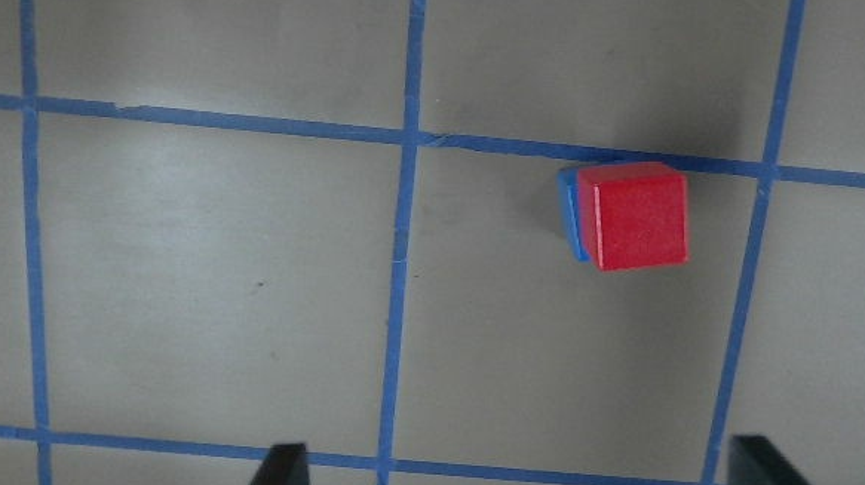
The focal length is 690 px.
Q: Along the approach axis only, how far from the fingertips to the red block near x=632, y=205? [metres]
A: 0.206 m
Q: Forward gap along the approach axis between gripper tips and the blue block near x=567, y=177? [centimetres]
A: 27.5 cm
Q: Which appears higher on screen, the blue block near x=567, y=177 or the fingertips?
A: the blue block near x=567, y=177
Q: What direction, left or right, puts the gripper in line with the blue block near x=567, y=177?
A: right
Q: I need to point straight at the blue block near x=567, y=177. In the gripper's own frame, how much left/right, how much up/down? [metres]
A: right by 0.052 m; up by 0.046 m
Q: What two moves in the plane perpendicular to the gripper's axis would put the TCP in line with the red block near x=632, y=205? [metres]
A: right by 0.076 m; up by 0.036 m
